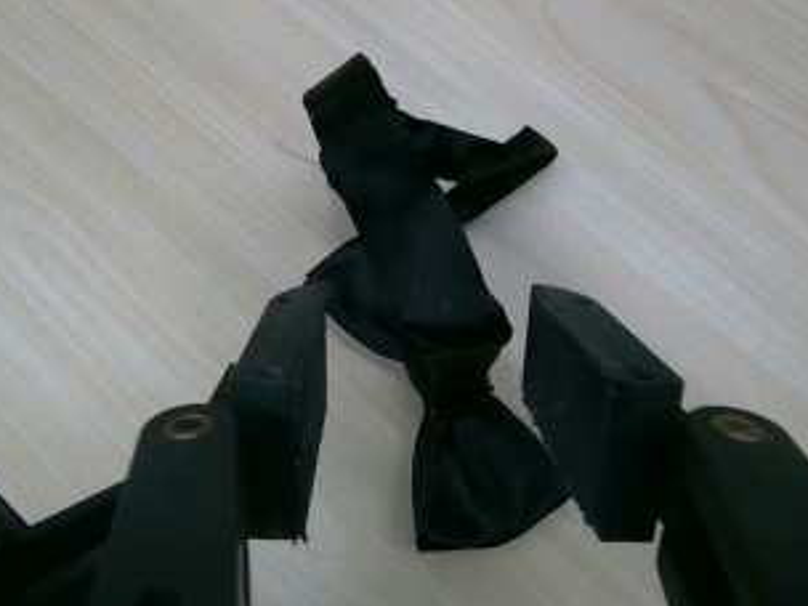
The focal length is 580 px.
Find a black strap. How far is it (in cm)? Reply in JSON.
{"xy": [413, 301], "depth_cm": 14.6}
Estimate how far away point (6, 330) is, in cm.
19.3
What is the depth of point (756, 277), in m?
0.186
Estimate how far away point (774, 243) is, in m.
0.187
